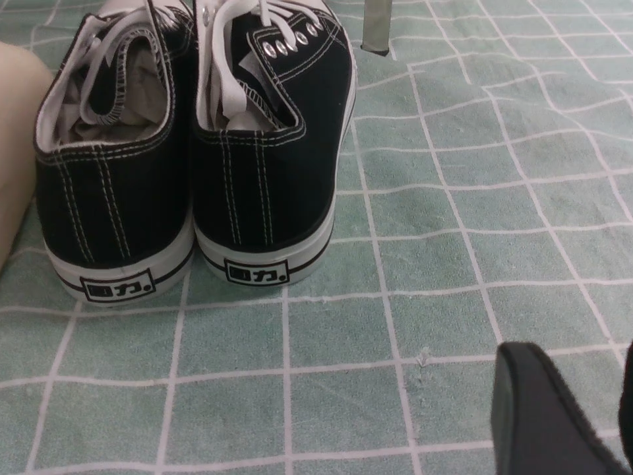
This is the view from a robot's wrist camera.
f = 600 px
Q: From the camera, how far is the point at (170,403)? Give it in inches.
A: Around 9.8 in
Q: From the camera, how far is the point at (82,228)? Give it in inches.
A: Around 9.8 in
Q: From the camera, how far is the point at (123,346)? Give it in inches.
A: Around 10.7 in
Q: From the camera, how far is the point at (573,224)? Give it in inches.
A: Around 12.8 in
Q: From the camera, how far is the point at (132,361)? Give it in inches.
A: Around 10.4 in
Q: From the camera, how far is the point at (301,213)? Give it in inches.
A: Around 10.4 in
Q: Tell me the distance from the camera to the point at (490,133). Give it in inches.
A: Around 15.4 in
